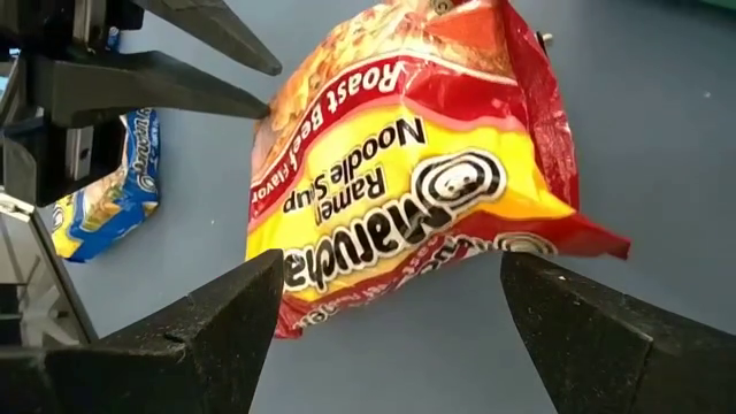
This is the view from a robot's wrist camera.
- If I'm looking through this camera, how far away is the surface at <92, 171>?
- Roughly 197mm
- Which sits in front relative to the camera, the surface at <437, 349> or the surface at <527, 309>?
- The surface at <527, 309>
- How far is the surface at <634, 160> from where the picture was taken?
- Roughly 117mm
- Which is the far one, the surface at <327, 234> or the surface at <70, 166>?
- The surface at <70, 166>
